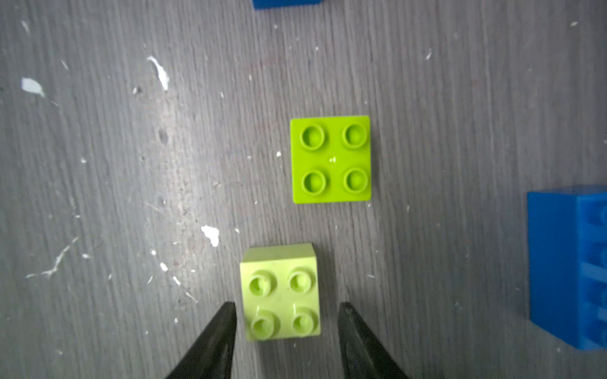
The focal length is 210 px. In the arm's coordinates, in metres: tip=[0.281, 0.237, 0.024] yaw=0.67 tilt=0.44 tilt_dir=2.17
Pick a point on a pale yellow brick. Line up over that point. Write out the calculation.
Pale yellow brick: at (280, 292)
Spot straight below the gripper: (295, 312)
Gap right in the picture: about -0.006 m
Gap up in the picture: about 0.013 m
Picture right, in the arm's axes = (cos(yaw), sin(yaw)) = (cos(0.67), sin(0.67)) = (0.784, 0.621)
Picture up, in the arm's axes = (-sin(yaw), cos(yaw)) = (-0.621, 0.784)
Move = gap right * picture right + gap up * picture up = -0.006 * (0.784, 0.621) + 0.013 * (-0.621, 0.784) = (-0.013, 0.006) m
New position = tip + move = (0.281, 0.237) + (-0.013, 0.006) = (0.268, 0.243) m
Distance to move = sqrt((-0.013)^2 + 0.006^2) = 0.014 m
Lined up before the move (within 0.02 m)? 0.014 < 0.02, so yes
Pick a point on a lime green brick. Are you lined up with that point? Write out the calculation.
Lime green brick: at (329, 159)
Spot straight below the gripper: (295, 312)
Gap right in the picture: about 0.012 m
Gap up in the picture: about 0.063 m
Picture right, in the arm's axes = (cos(yaw), sin(yaw)) = (cos(0.67), sin(0.67)) = (0.784, 0.621)
Picture up, in the arm's axes = (-sin(yaw), cos(yaw)) = (-0.621, 0.784)
Move = gap right * picture right + gap up * picture up = 0.012 * (0.784, 0.621) + 0.063 * (-0.621, 0.784) = (-0.030, 0.057) m
New position = tip + move = (0.281, 0.237) + (-0.030, 0.057) = (0.251, 0.294) m
Distance to move = sqrt((-0.030)^2 + 0.057^2) = 0.064 m
Lined up (within 0.02 m)? 0.064 >= 0.02, so no
